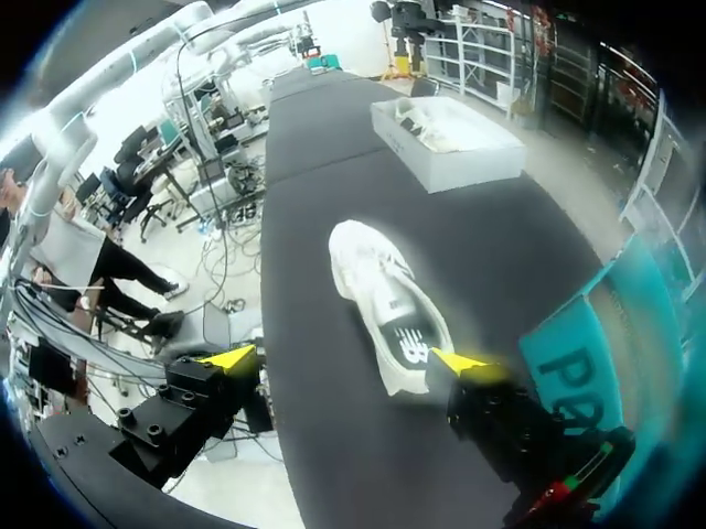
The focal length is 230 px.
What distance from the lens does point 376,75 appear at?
3.503m

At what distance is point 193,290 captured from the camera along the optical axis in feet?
4.730

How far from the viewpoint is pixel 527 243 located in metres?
0.345

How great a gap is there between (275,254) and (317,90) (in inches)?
53.17

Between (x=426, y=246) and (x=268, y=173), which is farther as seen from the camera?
(x=268, y=173)

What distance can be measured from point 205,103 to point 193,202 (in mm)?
1838

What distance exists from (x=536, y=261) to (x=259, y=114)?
14.684 ft

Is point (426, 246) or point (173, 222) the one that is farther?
point (173, 222)

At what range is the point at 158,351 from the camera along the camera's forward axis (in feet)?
2.732

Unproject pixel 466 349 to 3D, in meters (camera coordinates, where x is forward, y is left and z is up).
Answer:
(0.280, -0.168, -0.115)

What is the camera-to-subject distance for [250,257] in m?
1.501

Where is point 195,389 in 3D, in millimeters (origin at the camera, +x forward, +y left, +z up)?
(62, 53, -43)

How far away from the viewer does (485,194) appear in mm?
429

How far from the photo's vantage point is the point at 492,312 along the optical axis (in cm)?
29.8

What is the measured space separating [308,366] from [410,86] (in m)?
4.606

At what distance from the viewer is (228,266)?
58.86 inches

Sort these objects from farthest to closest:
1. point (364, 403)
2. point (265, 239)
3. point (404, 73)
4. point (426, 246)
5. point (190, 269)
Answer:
point (404, 73)
point (190, 269)
point (265, 239)
point (426, 246)
point (364, 403)

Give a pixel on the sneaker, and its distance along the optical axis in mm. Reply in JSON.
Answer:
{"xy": [386, 298], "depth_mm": 264}
